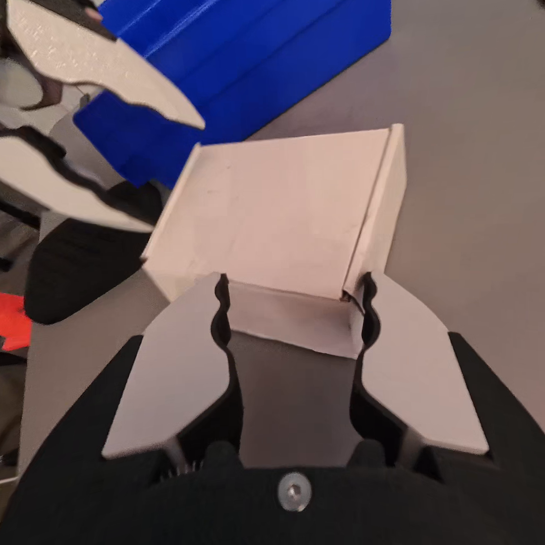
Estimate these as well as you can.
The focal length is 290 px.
Let me know the depth of point (66, 64). Reply in plain English. -> The camera sees point (66, 64) at a depth of 162 millimetres.
Compare point (295, 190) with point (179, 360): which one is closer to the camera? Reply in plain English. -> Depth-wise, of point (295, 190) and point (179, 360), the nearer is point (179, 360).
How far from point (151, 29) is point (66, 64)? Reply in plain English. -> Point (66, 64) and point (151, 29) sit about 282 millimetres from each other.
Looking at this photo, what's the depth of point (264, 106)? Reply in plain English. -> The camera depth at point (264, 106) is 283 millimetres.
Could you figure out which of point (151, 29) and point (261, 70) is farther away? Reply in plain English. -> Between point (151, 29) and point (261, 70), the object deeper in the scene is point (151, 29).
Give the depth of point (228, 437) relative to the camera. Reply in plain English. -> The distance between the lens and point (228, 437) is 75 millimetres.
How far are point (228, 437) and point (264, 106) from each other? Reply in plain English. -> The direct distance between point (228, 437) and point (264, 106) works out to 286 millimetres.
